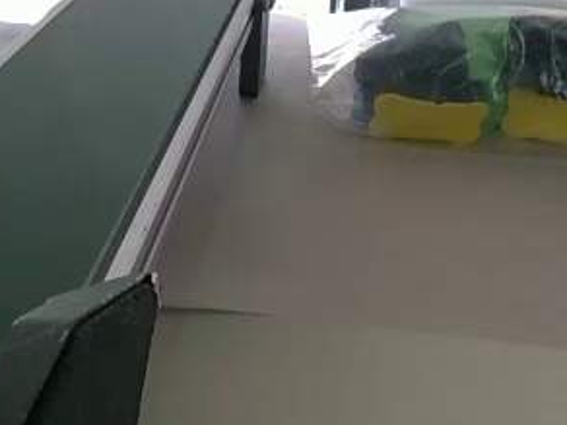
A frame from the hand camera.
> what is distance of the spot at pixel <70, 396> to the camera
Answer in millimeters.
73 millimeters
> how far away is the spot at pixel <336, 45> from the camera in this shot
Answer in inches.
20.4 inches
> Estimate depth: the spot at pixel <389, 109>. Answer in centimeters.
46.0 centimeters
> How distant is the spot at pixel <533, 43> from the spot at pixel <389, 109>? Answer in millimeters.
97 millimeters
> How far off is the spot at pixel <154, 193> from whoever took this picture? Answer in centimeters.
25.9 centimeters
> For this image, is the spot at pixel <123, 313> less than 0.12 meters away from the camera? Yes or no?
Yes
